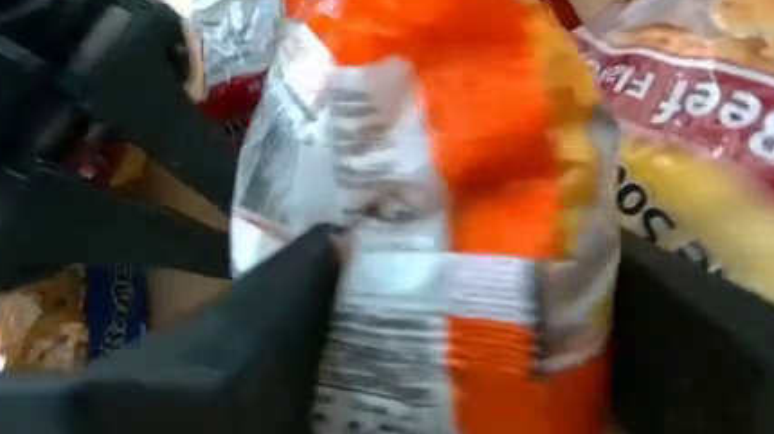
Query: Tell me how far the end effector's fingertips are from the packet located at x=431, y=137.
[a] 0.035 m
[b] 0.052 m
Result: [a]
